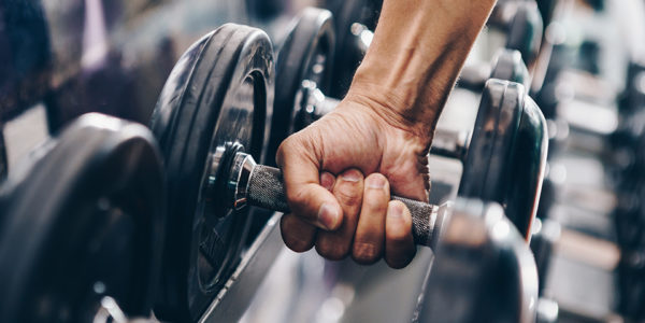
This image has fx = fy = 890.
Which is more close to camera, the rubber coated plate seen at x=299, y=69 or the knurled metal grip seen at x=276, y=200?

knurled metal grip

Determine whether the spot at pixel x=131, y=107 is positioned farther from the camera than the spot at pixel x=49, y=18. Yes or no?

Yes.

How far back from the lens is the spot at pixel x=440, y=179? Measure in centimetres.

94.0

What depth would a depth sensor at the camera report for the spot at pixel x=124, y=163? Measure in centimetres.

45.9

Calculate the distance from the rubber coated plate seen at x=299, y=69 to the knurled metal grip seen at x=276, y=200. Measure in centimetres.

17.6

